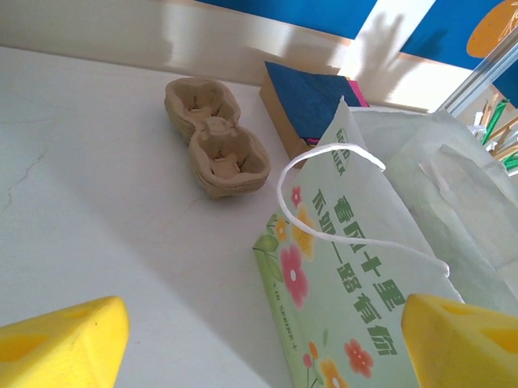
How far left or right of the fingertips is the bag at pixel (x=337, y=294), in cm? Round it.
Right by 6 cm.
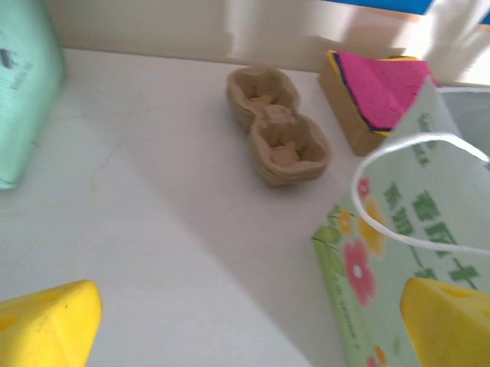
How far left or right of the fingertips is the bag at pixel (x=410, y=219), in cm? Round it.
Right by 12 cm.
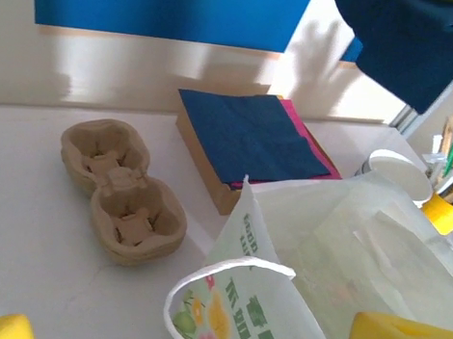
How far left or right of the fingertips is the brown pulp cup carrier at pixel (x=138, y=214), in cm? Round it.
Left by 6 cm.
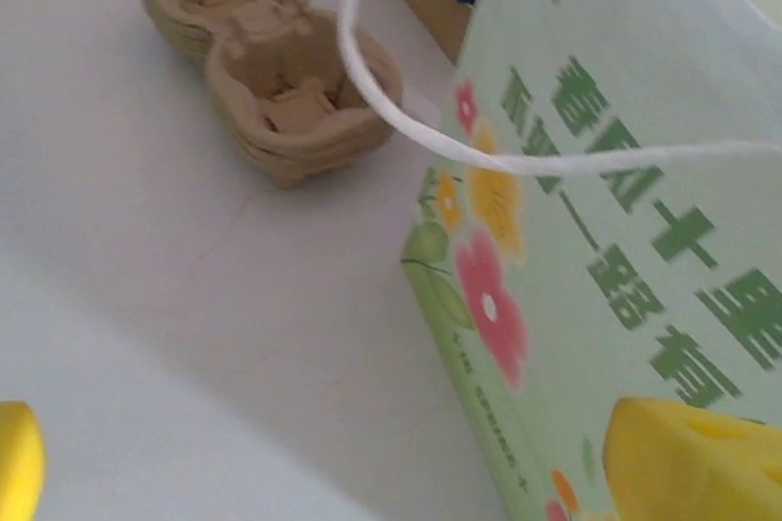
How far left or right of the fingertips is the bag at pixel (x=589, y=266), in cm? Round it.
Right by 8 cm.
